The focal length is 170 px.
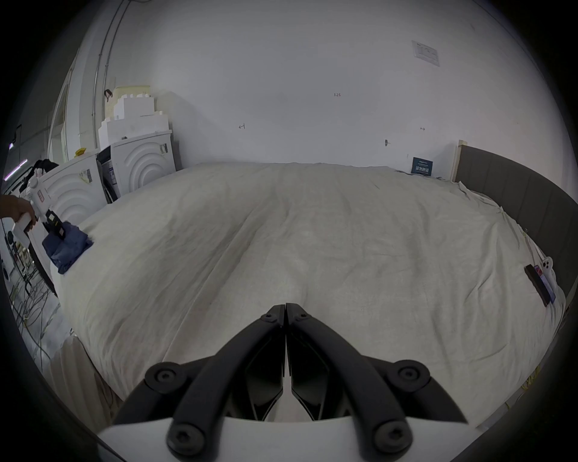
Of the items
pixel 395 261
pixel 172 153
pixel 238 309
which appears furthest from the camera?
pixel 172 153

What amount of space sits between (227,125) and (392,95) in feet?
3.77

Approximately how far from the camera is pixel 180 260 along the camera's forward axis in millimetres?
251

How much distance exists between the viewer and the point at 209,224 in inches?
13.58

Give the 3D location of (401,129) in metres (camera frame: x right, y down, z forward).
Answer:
(0.736, -0.671, 0.833)

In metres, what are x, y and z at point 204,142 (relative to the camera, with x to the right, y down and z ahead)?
(-0.659, -0.699, 1.118)

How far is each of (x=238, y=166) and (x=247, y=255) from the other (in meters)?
0.82

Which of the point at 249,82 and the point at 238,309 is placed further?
the point at 249,82

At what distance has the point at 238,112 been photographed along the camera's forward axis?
3.196 ft

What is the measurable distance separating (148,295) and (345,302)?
0.904 ft

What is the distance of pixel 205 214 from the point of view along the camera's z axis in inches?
15.16

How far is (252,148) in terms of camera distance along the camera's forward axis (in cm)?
109.7

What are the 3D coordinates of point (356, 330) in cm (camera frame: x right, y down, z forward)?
(7.3, 10.7, 15.8)

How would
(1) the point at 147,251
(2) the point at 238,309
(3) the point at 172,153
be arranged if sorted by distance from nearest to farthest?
(2) the point at 238,309 < (1) the point at 147,251 < (3) the point at 172,153

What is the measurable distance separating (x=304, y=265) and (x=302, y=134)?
3.318ft

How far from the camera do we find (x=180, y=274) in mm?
225

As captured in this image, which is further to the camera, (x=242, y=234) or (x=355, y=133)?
(x=355, y=133)

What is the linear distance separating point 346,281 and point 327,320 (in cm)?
6.6

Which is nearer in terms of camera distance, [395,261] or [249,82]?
[395,261]

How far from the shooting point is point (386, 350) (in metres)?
0.13

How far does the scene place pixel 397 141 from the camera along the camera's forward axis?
88.3cm

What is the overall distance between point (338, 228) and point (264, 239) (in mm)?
144

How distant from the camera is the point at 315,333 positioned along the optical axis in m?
0.07
